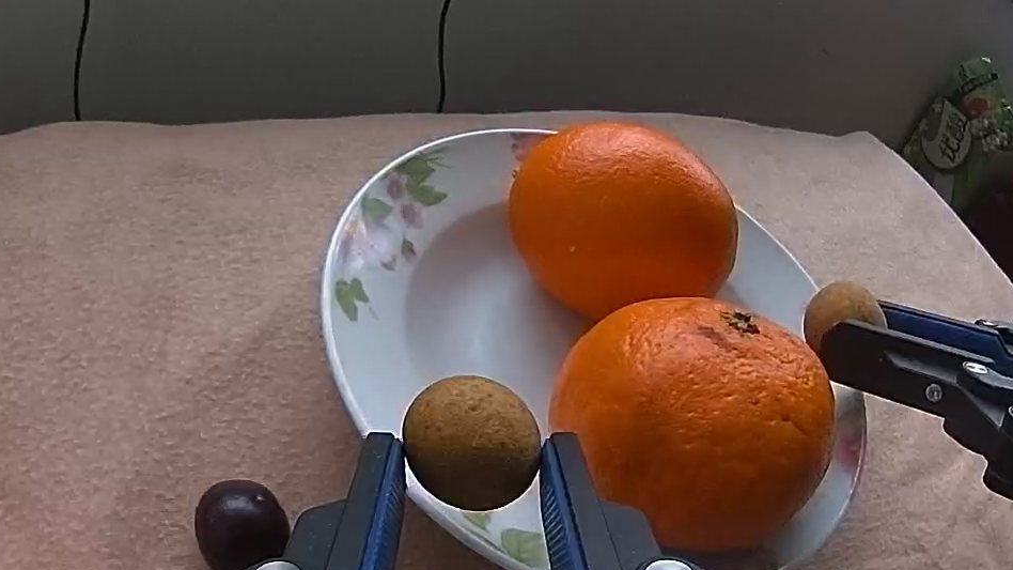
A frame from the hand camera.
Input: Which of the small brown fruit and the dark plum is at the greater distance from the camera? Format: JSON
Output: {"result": "dark plum"}
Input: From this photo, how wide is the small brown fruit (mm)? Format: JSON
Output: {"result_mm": 25}
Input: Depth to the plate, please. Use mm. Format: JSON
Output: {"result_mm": 185}
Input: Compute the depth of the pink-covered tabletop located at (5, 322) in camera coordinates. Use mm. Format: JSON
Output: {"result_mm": 169}
